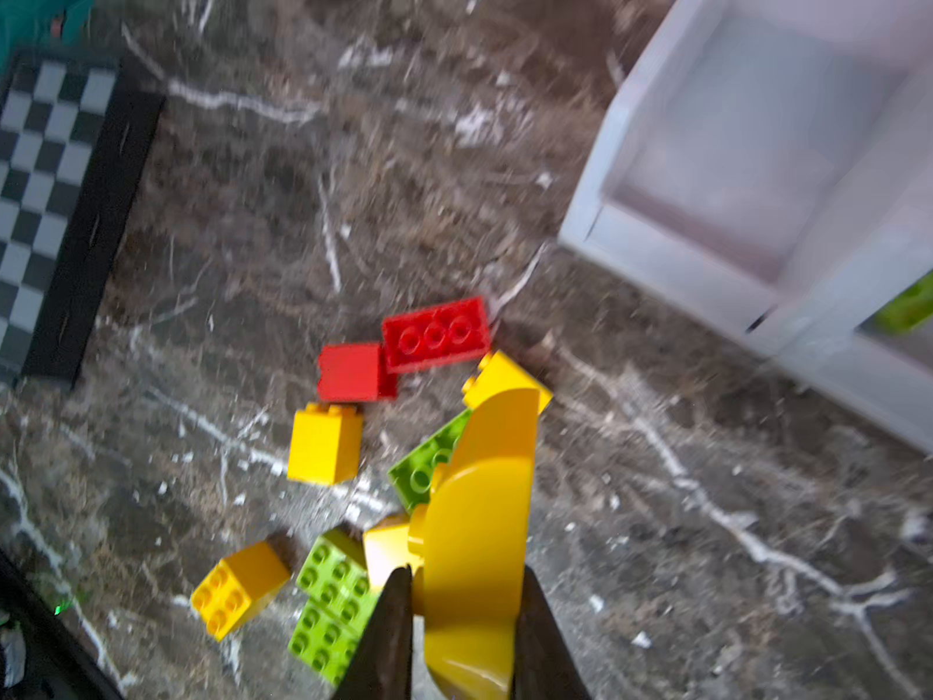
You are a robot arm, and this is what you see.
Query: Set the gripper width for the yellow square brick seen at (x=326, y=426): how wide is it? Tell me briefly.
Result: roughly 4.2 cm
